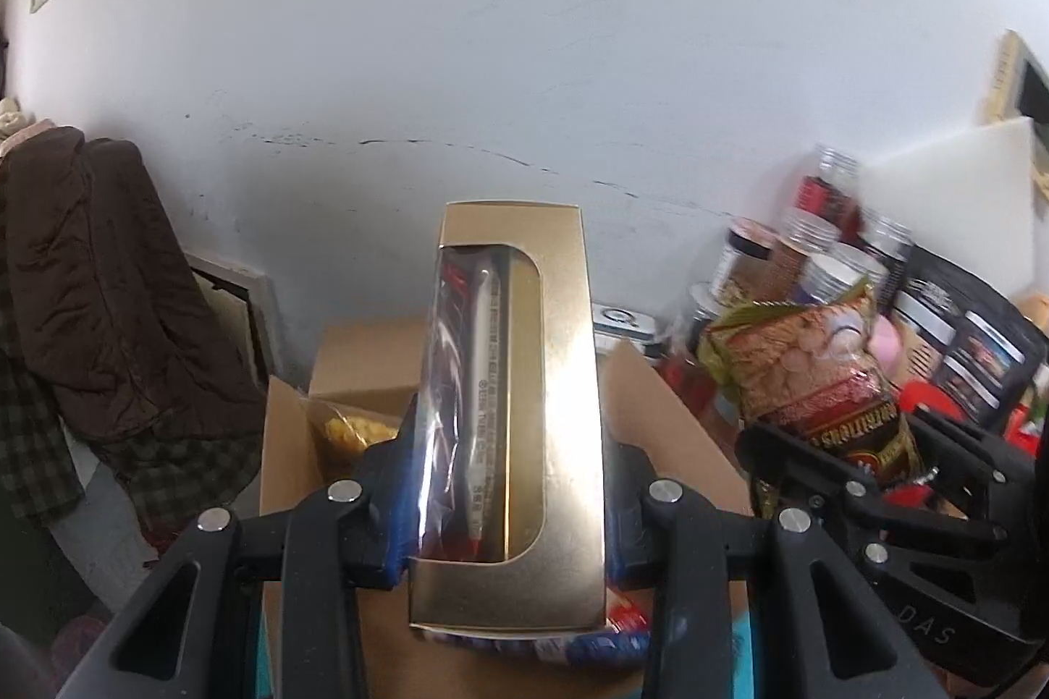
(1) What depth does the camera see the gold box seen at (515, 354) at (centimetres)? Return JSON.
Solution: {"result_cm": 9.0}
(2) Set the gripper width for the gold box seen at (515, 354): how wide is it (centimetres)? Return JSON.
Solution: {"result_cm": 3.6}
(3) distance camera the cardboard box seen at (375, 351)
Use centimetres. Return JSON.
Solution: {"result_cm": 39.6}
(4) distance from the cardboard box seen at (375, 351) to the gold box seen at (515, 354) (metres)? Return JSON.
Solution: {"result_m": 0.331}
